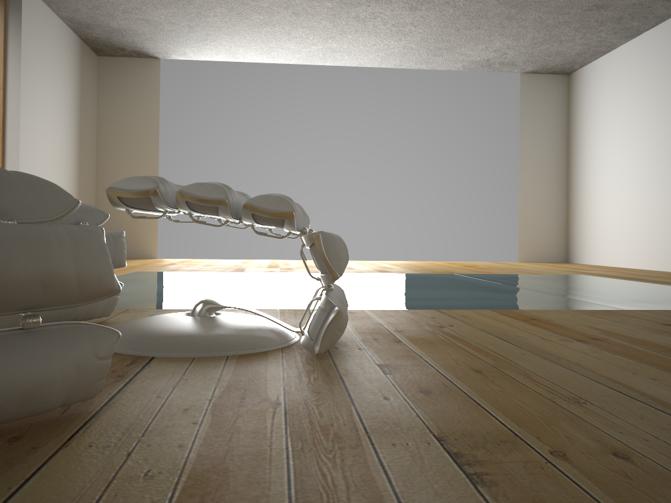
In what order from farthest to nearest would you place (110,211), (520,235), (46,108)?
(520,235) → (110,211) → (46,108)

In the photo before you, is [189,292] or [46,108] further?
[46,108]

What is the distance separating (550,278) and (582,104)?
12.4ft

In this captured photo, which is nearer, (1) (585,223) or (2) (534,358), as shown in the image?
(2) (534,358)

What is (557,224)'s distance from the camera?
25.2ft

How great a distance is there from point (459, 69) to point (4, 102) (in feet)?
16.9

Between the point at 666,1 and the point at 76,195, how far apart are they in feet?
20.2

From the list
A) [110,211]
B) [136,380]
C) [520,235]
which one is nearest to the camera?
[136,380]

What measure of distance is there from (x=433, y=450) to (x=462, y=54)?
21.9ft

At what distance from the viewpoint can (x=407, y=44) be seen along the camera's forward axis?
652cm

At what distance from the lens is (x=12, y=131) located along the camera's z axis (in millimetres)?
5002

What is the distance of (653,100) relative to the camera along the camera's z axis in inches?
232

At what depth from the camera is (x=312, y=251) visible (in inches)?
55.9

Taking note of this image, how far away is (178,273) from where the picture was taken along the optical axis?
450cm

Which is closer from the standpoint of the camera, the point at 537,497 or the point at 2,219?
the point at 537,497

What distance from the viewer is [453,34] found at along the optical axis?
20.3 ft

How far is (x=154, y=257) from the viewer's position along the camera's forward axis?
7197 mm

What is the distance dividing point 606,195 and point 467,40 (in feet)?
7.83

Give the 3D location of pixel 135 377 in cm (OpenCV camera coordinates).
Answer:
(-40, 25, 119)

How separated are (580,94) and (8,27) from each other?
6318mm

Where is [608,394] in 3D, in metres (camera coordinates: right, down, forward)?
(0.51, 0.27, 1.10)

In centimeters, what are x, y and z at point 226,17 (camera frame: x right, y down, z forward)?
(-108, -231, 576)

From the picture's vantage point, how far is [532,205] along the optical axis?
7.63 m
